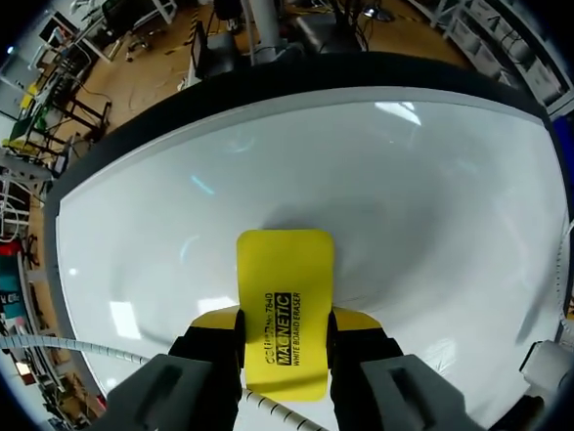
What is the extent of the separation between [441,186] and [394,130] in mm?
54

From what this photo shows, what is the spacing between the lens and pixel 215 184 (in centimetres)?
13.6

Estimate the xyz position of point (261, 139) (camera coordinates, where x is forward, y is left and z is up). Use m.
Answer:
(0.137, 0.018, 0.053)

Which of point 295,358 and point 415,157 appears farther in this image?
point 415,157

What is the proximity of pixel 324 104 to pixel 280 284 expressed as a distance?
0.127 m

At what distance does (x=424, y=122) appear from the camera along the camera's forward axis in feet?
0.418

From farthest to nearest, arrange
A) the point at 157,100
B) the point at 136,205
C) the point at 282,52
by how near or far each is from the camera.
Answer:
the point at 157,100
the point at 282,52
the point at 136,205

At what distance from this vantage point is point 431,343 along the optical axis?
10.7 cm

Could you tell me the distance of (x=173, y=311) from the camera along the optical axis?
0.128m

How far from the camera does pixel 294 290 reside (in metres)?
0.092

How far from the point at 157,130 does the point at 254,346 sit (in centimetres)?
18.9

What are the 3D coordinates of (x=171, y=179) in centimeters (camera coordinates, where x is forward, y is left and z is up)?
(14.0, 8.9, 2.9)

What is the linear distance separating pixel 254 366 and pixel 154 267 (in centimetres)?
10.7

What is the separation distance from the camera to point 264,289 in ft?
0.302

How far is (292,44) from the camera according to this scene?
657 mm

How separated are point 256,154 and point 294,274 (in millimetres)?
84

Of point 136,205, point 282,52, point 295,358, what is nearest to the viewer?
point 295,358

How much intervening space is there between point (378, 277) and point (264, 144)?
117 millimetres

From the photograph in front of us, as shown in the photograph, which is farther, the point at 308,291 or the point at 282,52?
the point at 282,52

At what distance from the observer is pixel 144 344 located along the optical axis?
0.418 feet

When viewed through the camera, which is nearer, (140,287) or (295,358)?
(295,358)

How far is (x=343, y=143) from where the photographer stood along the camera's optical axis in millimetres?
131

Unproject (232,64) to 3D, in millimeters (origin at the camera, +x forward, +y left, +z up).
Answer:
(684, 231, 649)
